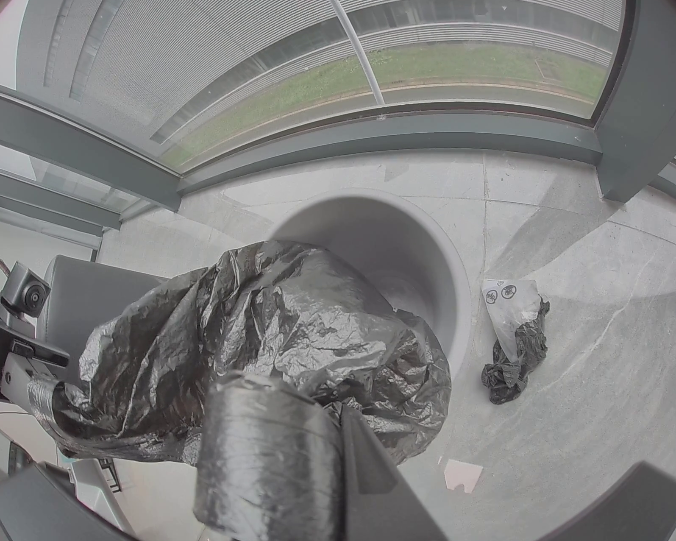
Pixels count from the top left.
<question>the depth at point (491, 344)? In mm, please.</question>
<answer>Roughly 306 millimeters.</answer>
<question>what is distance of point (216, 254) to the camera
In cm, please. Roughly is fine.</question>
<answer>Roughly 65 centimeters.</answer>
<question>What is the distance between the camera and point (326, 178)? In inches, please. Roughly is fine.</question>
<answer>Roughly 20 inches.</answer>
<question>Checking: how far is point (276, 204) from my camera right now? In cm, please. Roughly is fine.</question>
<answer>Roughly 57 centimeters.</answer>
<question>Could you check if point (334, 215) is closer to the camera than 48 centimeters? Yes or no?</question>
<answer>Yes.</answer>
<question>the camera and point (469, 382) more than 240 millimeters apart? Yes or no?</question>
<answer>Yes.</answer>
